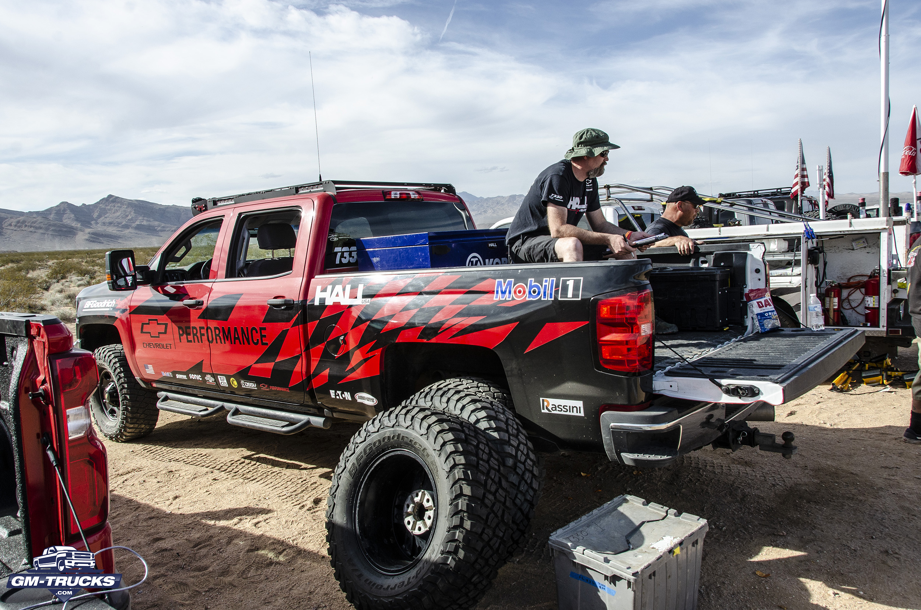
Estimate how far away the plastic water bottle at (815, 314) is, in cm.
444.1
